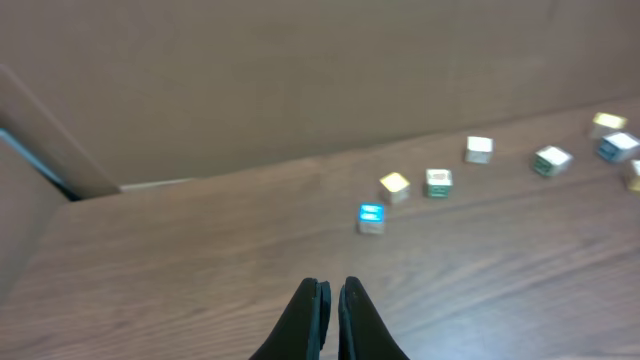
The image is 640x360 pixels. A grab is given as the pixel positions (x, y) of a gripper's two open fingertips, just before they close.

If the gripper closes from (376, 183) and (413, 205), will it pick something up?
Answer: Yes

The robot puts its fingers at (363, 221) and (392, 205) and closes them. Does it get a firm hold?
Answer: No

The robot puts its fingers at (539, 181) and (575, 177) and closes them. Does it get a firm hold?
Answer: No

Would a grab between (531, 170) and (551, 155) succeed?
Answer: Yes

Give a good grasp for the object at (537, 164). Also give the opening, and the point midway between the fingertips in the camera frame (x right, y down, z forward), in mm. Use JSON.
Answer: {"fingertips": [[534, 178], [571, 160]], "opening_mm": 73, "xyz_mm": [352, -17, 488]}

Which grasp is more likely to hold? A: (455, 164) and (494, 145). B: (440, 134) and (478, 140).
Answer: A

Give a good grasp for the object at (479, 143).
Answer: [[458, 153], [494, 156]]

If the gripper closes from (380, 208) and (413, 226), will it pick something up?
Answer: No

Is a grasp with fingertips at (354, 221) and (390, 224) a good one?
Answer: Yes

